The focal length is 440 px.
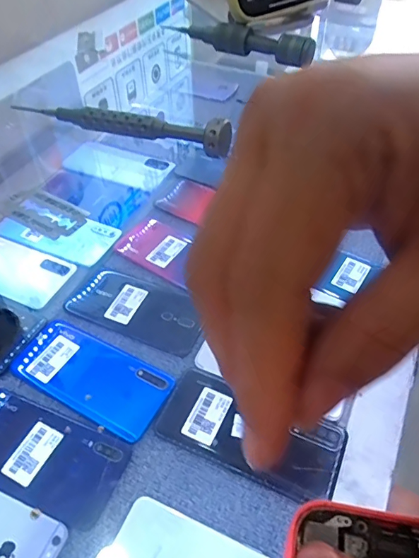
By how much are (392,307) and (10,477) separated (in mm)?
389

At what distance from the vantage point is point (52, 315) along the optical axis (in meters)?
0.498

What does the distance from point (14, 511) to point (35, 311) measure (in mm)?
210

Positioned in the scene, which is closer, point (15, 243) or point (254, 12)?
point (254, 12)

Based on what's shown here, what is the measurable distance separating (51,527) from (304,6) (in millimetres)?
437

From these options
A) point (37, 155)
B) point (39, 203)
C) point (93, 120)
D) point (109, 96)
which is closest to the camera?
point (39, 203)

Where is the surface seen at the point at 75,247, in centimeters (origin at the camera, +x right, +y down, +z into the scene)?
(-16.8, -4.0, 55.4)

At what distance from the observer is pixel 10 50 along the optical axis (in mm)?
1537

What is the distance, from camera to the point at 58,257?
54.7 cm

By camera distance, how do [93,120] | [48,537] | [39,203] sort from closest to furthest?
1. [39,203]
2. [93,120]
3. [48,537]

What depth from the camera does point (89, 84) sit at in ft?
6.348

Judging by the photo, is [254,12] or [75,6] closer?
[254,12]

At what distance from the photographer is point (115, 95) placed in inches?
80.66

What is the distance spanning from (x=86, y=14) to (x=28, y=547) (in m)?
2.015

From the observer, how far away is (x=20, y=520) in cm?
36.0

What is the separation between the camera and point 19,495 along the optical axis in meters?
0.373

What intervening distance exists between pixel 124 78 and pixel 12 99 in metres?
0.678

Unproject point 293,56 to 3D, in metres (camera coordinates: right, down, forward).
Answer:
(0.052, -0.138, 0.276)

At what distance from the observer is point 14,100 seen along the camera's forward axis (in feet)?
5.184

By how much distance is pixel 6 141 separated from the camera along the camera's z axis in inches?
63.85

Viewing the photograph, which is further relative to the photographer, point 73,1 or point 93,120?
point 73,1

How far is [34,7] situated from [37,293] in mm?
1796

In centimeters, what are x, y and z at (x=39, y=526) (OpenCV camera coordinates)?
(-13.7, 19.9, 35.6)
